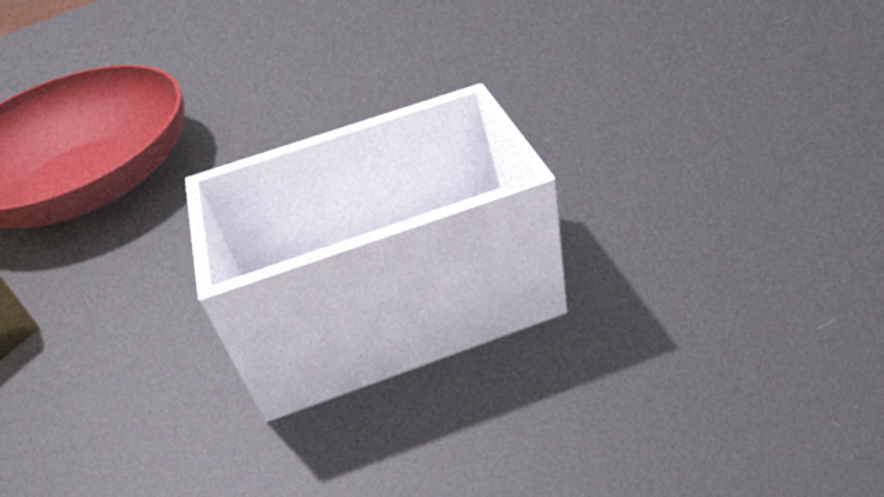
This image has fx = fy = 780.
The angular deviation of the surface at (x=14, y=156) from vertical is 60°.
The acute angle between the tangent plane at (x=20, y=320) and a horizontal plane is 90°.
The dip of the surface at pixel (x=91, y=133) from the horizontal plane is 23°.
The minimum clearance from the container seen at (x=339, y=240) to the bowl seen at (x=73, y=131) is 12.0cm.
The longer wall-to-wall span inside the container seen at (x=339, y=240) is 14.8cm.
